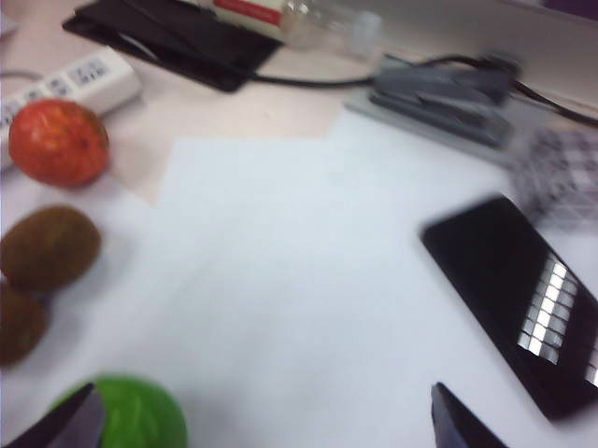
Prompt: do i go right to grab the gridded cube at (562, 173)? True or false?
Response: true

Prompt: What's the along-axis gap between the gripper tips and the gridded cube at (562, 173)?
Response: 22.2 centimeters

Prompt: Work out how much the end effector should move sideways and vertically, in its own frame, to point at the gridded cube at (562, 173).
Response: right: 19.0 centimeters, then down: 4.8 centimeters

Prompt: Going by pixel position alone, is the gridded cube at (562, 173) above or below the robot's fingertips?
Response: above

